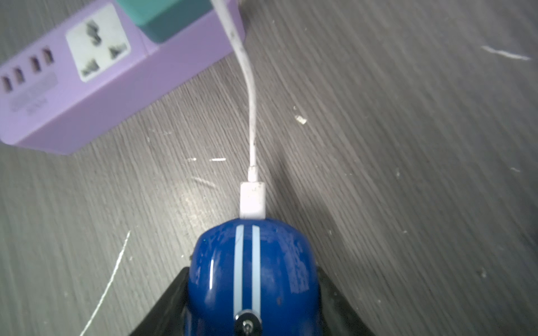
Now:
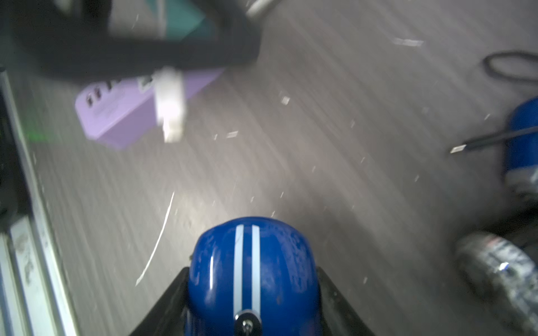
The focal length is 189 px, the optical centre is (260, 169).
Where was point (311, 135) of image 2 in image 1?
[329, 178]
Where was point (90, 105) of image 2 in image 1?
[8, 90]
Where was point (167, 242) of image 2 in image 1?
[116, 296]
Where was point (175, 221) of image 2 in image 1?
[128, 269]
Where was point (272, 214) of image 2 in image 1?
hidden
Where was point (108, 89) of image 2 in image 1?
[35, 71]
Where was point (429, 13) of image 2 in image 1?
out of view
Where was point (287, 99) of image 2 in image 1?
[299, 118]
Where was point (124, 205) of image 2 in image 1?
[64, 236]
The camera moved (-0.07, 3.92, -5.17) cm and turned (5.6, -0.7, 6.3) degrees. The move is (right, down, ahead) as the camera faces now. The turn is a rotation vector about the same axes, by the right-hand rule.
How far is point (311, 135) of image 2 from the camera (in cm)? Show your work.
Match in image 1: (329, 178)
Lens distortion: small
With the camera's turn undone = (329, 178) rotated by (-5.6, 0.7, -6.3) degrees = (334, 189)
Shift in y = 189 − 135 = 54 px
Pixels from centre = 189 − 169 = 20 px
Depth = (focal length × move down − pixels from centre × move ahead) / shift = (189 × 3.92 − 20 × (-5.17)) / 54 = (740.88 − (-103.4)) / 54 = 844.28 / 54 = 15.6 cm
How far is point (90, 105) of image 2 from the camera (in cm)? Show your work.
Match in image 1: (8, 90)
Lens distortion: small
With the camera's turn undone = (8, 90) rotated by (-5.6, 0.7, -6.3) degrees = (15, 138)
Shift in x = 15 − 90 = -75 px
Pixels from centre = 15 − 260 = -245 px
Depth = (focal length × move right − pixels from centre × move ahead) / shift = (189 × (-0.07) − (-245) × (-5.17)) / (-75) = (-13.23 − 1266.65) / (-75) = -1279.88 / (-75) = 17.1 cm
